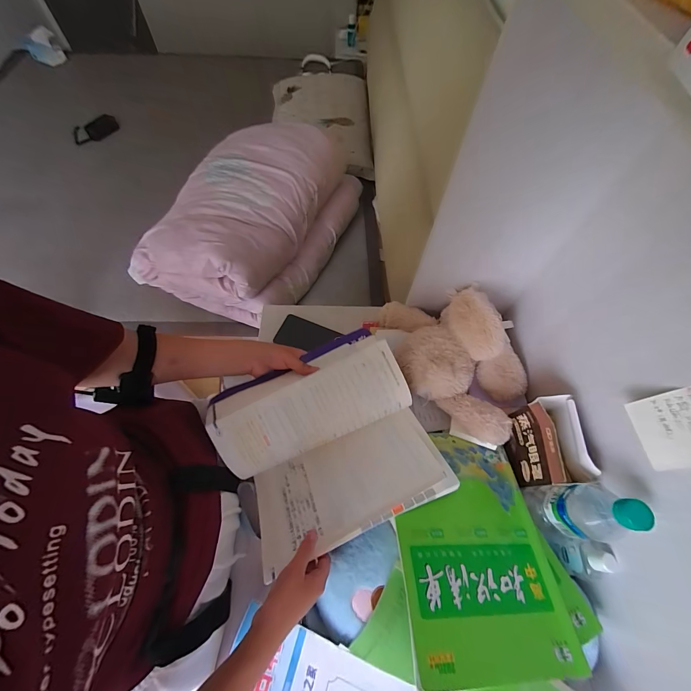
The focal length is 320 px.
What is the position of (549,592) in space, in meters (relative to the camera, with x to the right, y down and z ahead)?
(0.265, 0.320, 0.408)

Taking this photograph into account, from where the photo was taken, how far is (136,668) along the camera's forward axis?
30.1 cm

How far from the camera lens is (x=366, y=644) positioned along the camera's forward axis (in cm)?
39.7

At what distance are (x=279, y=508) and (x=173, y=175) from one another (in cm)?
148.8

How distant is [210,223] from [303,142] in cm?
41.7

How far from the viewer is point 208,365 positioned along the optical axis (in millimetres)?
460

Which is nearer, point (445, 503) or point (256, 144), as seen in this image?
point (445, 503)

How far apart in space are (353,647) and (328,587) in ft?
0.23

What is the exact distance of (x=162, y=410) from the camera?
0.46m

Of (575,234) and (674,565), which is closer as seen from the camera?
(674,565)

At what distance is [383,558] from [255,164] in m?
1.06

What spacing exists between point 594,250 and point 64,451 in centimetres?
67.4

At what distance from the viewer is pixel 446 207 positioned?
55.4 cm

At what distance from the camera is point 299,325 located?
2.273 ft

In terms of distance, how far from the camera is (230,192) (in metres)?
0.94

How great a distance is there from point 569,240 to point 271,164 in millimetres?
838

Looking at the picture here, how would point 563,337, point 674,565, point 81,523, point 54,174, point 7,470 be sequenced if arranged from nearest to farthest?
point 7,470 → point 81,523 → point 674,565 → point 563,337 → point 54,174

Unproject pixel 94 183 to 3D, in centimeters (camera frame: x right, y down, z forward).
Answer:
(-115.8, -74.9, 145.4)

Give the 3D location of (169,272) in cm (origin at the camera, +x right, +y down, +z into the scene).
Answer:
(-48.9, -20.3, 87.8)

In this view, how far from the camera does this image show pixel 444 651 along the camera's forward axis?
345 mm

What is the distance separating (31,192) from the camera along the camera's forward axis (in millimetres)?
1471

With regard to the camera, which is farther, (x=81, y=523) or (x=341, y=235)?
(x=341, y=235)

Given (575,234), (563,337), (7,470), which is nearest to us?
(7,470)
